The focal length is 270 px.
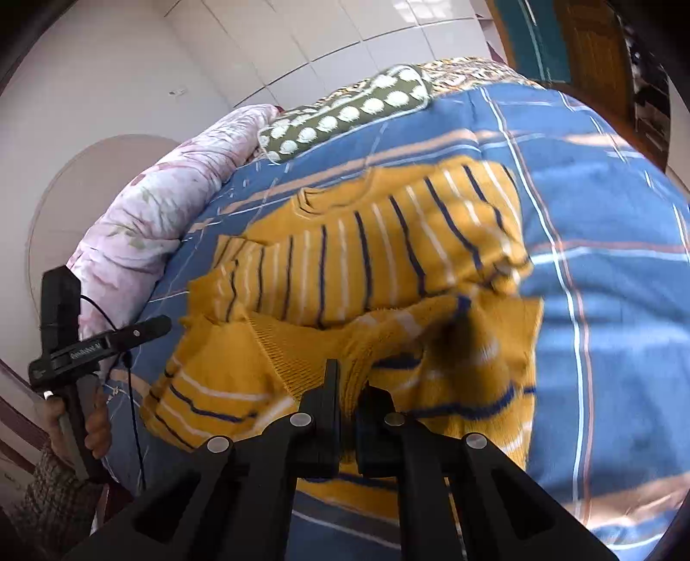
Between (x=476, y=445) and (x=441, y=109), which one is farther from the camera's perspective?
(x=441, y=109)

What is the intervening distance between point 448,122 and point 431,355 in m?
0.378

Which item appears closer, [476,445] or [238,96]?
[476,445]

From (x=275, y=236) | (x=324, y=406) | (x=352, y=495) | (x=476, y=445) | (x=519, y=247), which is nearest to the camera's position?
(x=476, y=445)

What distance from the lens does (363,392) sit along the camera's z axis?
99 millimetres

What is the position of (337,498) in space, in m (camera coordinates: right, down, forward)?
(-0.002, 0.128, 0.134)

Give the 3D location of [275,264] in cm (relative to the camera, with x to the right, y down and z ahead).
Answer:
(-7.2, -3.7, 29.1)

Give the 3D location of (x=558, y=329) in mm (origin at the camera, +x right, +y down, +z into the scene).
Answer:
(143, 21, 130)

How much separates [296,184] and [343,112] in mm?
196

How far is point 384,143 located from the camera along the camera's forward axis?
15.15 inches

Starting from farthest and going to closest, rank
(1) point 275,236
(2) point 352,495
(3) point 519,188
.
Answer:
1. (1) point 275,236
2. (3) point 519,188
3. (2) point 352,495

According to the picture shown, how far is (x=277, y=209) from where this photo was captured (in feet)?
1.299

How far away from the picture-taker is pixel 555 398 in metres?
0.112

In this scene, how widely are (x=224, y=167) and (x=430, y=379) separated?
822mm

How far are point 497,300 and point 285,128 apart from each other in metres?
0.556

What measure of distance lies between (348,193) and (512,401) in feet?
0.989

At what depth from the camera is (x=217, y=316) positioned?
28.7cm

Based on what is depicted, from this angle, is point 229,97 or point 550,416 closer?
point 550,416

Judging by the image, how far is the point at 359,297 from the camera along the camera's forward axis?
0.208 meters

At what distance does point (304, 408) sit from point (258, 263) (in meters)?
0.246

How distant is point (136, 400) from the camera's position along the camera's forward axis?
308 mm

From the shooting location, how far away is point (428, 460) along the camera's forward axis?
0.060m

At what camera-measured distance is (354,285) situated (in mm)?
216
